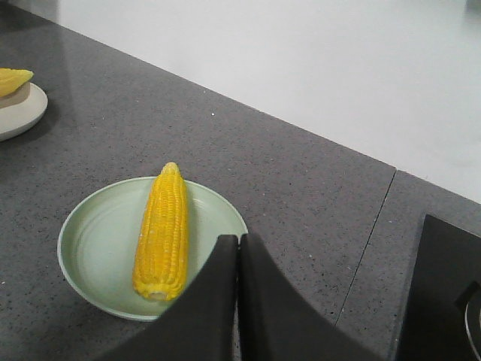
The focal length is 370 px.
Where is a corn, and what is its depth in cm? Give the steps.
Location: (159, 274)
Edges: (140, 228), (188, 233)
Apparent size = √((188 − 140)² + (233 − 228)²) = 48 px
Actual size ≈ 4.8 cm
Depth = focal length × actual size / apparent size = 370 × 4.8 / 48 = 37.0 cm
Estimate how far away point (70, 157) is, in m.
0.516
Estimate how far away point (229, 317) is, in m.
0.073
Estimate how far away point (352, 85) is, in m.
0.633
